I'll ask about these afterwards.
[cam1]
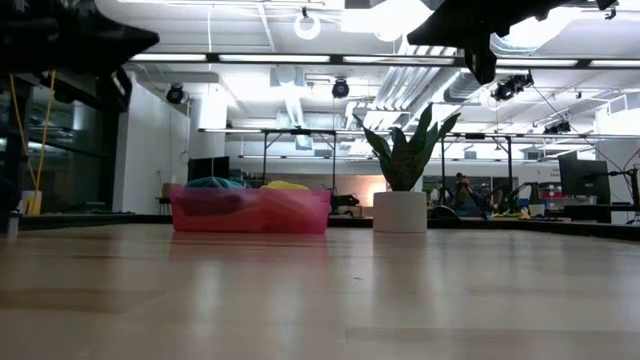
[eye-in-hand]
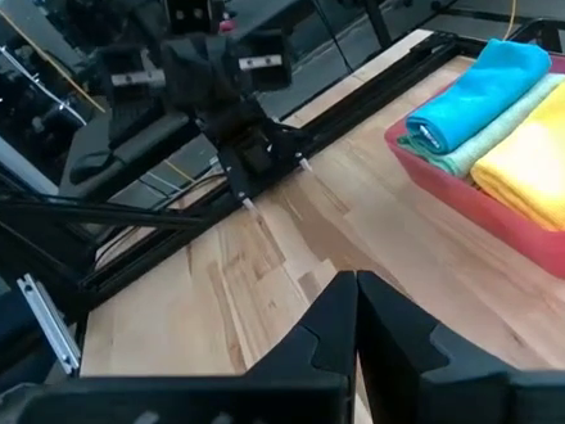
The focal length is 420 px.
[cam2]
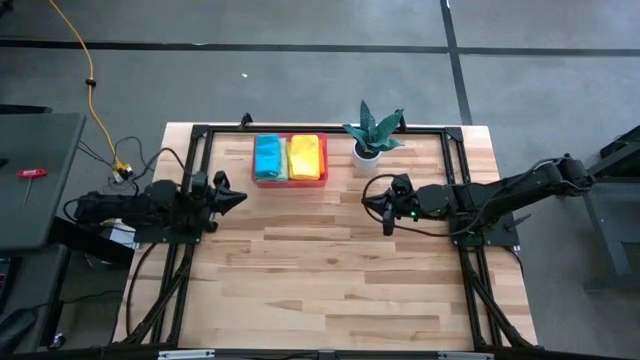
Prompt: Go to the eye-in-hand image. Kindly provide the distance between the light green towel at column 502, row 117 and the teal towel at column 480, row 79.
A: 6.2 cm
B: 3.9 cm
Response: A

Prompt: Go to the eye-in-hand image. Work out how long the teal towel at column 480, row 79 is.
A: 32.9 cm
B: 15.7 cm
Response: B

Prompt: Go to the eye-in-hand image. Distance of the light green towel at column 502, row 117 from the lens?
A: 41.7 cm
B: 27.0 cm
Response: A

